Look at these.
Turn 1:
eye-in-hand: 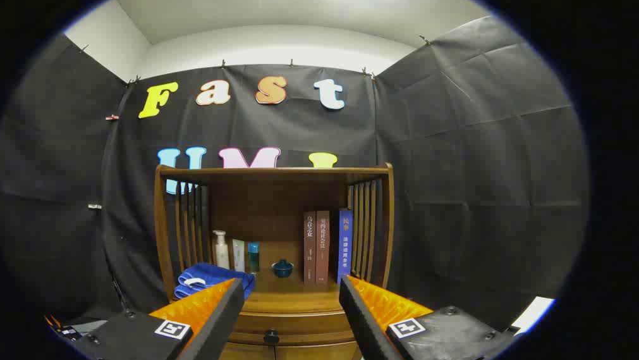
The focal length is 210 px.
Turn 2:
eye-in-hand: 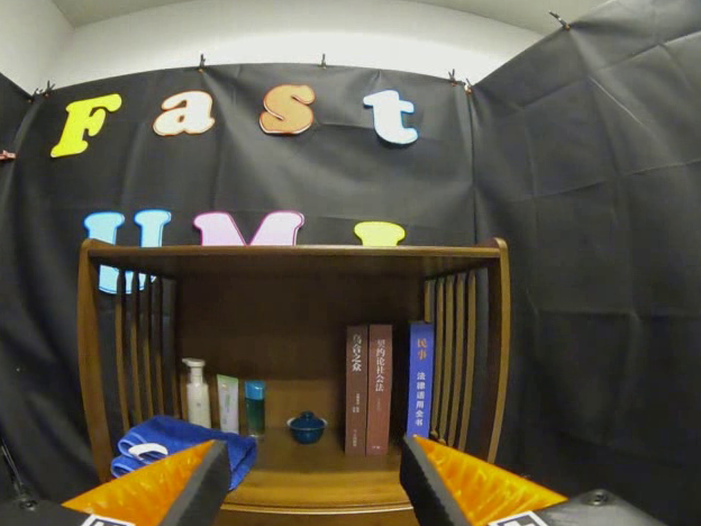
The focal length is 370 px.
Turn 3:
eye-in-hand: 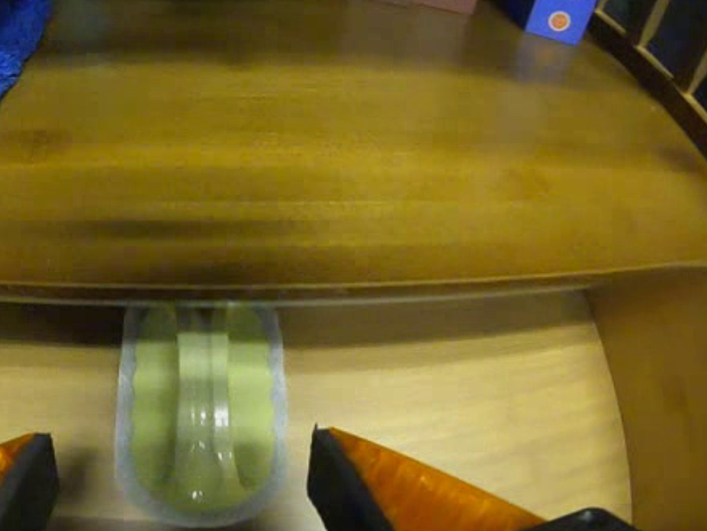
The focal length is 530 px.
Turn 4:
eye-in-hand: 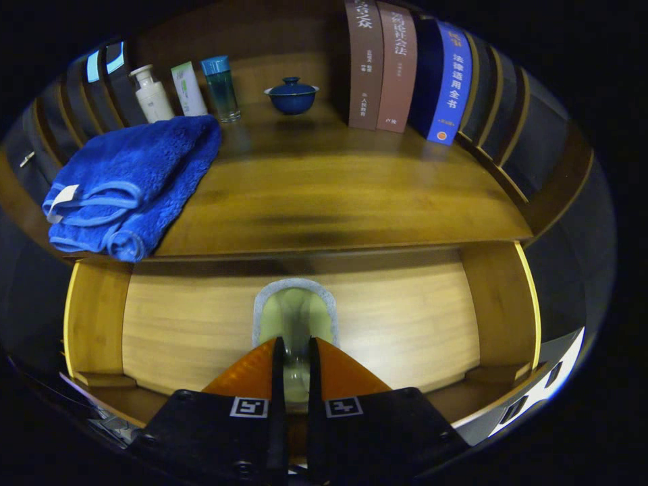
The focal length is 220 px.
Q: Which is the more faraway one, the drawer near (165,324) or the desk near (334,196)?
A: The drawer
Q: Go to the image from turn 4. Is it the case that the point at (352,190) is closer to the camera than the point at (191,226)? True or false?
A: False
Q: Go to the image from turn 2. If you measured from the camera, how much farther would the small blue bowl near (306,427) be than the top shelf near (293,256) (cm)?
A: ~16.0 cm
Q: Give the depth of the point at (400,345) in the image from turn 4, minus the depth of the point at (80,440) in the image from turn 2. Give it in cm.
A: -68.4 cm
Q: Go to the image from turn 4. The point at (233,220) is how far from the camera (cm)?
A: ~15.4 cm
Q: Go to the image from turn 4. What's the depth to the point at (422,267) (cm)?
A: ~26.2 cm
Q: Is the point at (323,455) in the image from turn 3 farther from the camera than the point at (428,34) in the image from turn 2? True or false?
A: False
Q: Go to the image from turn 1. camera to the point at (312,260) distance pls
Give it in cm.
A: ~58.3 cm
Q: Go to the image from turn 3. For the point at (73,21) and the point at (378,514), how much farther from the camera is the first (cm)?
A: ~9.4 cm
